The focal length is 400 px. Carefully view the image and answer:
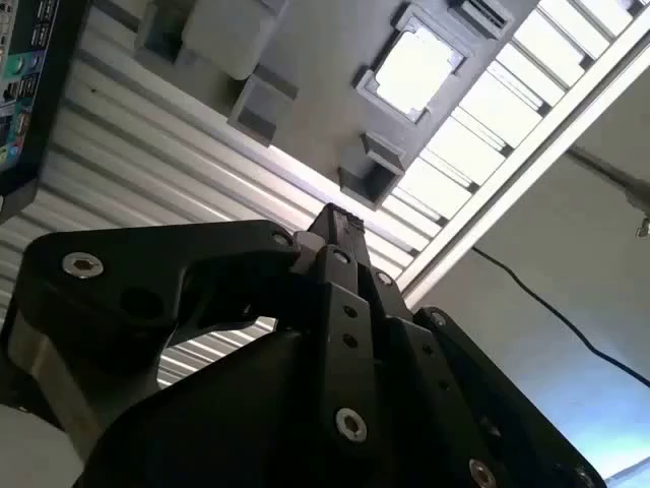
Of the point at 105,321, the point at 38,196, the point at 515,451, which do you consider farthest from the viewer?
the point at 38,196

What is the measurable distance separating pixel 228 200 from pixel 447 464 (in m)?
0.312

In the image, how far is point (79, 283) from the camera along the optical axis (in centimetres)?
6.7

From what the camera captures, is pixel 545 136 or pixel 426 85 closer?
pixel 426 85

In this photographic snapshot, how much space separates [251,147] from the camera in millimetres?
325

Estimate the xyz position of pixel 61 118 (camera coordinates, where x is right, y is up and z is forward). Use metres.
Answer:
(-0.204, 0.097, 0.309)

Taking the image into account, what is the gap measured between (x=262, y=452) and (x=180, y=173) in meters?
0.310

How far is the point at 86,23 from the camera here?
0.276 metres

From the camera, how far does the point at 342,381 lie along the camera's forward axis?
0.071 metres

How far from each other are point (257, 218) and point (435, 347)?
287 mm

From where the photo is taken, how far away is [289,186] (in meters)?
0.344

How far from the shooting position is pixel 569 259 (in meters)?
0.964

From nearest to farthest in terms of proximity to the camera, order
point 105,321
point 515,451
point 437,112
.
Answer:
point 105,321 → point 515,451 → point 437,112

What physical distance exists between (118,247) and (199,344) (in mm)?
391

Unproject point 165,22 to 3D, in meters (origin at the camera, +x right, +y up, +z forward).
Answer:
(-0.102, 0.141, 0.255)

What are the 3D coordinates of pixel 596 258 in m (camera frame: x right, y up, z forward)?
(0.661, -0.037, 0.965)

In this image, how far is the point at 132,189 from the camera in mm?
342

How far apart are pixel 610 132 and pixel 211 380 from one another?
0.860 meters

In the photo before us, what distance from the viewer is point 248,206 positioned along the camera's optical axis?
0.355 metres

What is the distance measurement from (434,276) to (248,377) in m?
0.344

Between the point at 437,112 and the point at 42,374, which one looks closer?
the point at 42,374

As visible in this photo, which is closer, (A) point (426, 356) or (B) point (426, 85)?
(A) point (426, 356)

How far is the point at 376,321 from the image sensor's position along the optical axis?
0.106 meters
